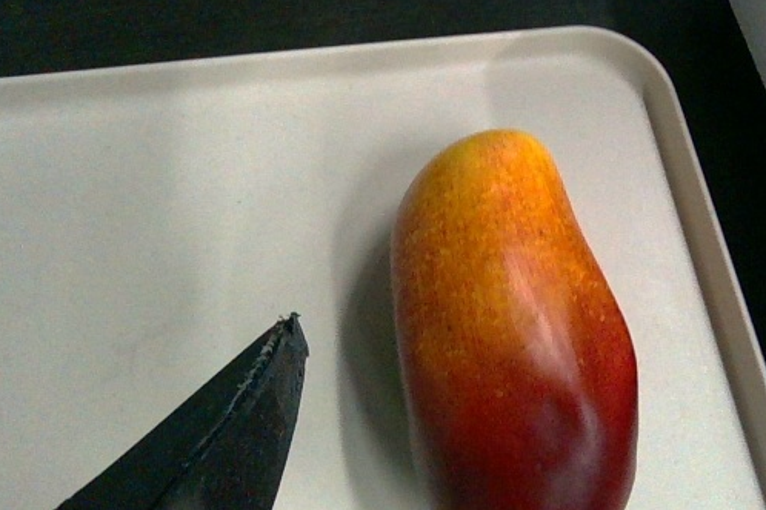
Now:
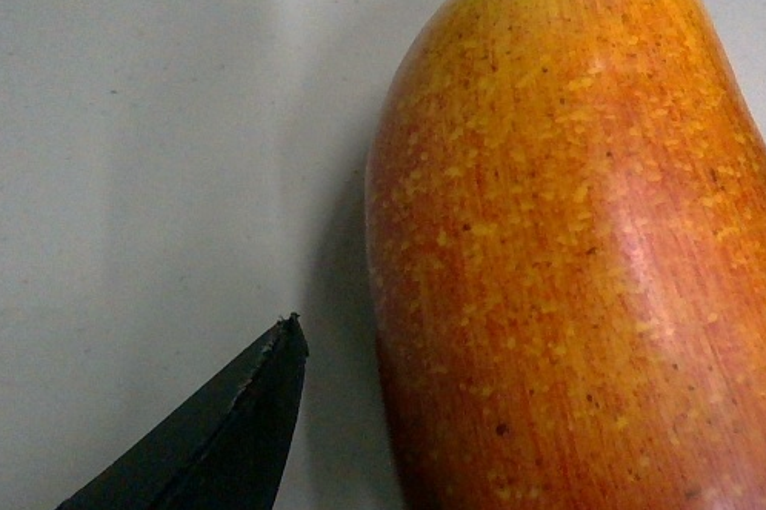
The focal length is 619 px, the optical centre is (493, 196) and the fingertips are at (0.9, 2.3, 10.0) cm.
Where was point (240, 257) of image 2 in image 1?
[307, 292]
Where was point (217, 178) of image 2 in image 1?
[297, 249]
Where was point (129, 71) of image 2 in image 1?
[249, 190]
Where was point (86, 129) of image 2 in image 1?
[223, 221]
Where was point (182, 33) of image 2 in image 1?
[281, 169]
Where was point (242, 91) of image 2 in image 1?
[314, 201]
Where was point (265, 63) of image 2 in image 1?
[327, 187]
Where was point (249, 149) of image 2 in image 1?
[317, 232]
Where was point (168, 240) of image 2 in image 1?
[265, 284]
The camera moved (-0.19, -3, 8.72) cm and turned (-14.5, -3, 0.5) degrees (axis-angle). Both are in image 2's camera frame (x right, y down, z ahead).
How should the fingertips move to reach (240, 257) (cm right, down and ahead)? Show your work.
Match in image 1: (307, 292)
Lens distortion: small
Without the rotation = (307, 292) rotated by (14.5, 3, -0.5) degrees = (343, 136)
Parallax in y = 136 − 257 = -121 px
Pixels from centre = 136 − 196 = -60 px
Depth = (focal length × move down − pixels from centre × move ahead) / parallax = (619 × (-3) − (-60) × 8.72) / (-121) = (-1857 − (-523.2)) / (-121) = -1333.8 / (-121) = 11.0 cm
Right of the camera = (x − centre x) × depth / focal length = (240 − 493) × 11.0 / 619 = -4.5 cm
Down from the camera = (y − centre y) × depth / focal length = (257 − 196) × 11.0 / 619 = 1.1 cm
Offset = (right, down, depth) − fingertips = (-4.5, 1.1, 11.0) − (0.9, 2.3, 10.0) = (-5.4, -1.2, 1.0) cm
Would closing now pinch that exact spot? no
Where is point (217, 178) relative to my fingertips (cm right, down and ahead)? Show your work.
Match in image 1: (297, 249)
Lens distortion: small
Without the rotation = (297, 249) rotated by (14.5, 3, -0.5) degrees = (330, 93)
Parallax in x = 330 − 217 = 113 px
Pixels from centre = 330 − 493 = -163 px
Depth = (focal length × move right − pixels from centre × move ahead) / parallax = (619 × (-0.19) − (-163) × 8.72) / 113 = (-117.61 − (-1421.36)) / 113 = 1303.75 / 113 = 11.5 cm
Right of the camera = (x − centre x) × depth / focal length = (217 − 493) × 11.5 / 619 = -5.1 cm
Down from the camera = (y − centre y) × depth / focal length = (178 − 196) × 11.5 / 619 = -0.3 cm
Offset = (right, down, depth) − fingertips = (-5.1, -0.3, 11.5) − (0.9, 2.3, 10.0) = (-6.0, -2.6, 1.5) cm
Would closing now pinch that exact spot? no
